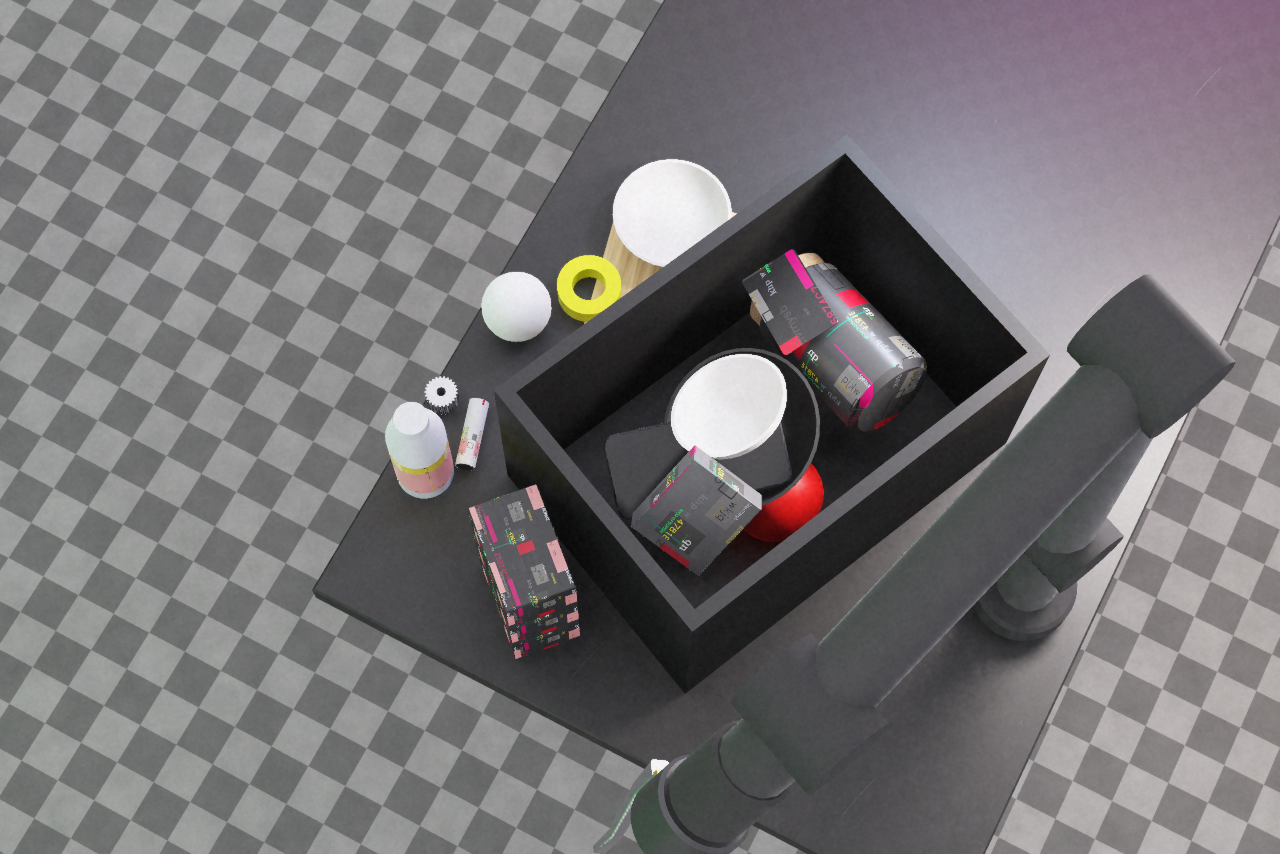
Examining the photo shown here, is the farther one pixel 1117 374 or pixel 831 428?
pixel 831 428

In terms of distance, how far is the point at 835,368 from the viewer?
5.993ft

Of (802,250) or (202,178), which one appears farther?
(202,178)

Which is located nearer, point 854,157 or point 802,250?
point 854,157

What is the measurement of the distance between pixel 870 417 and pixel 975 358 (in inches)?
4.49

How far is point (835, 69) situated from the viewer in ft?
6.935

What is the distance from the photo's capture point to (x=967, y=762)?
188.0cm

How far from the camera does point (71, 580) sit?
2816 mm

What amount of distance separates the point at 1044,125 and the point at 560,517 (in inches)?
25.03

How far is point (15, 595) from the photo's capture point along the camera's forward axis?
2.809 metres

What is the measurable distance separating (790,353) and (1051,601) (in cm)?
32.0

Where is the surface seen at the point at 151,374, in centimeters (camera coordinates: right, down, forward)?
(-66.4, -7.1, 291.6)

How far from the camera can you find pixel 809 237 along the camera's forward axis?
1959 mm

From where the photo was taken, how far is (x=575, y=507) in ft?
5.845

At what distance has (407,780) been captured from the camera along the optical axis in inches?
107.45

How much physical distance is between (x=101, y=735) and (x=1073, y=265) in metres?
1.418

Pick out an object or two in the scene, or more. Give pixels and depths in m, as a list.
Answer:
- ball [516,306]: 1.958 m

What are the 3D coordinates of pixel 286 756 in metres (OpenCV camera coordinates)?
(-0.451, 0.421, 2.739)
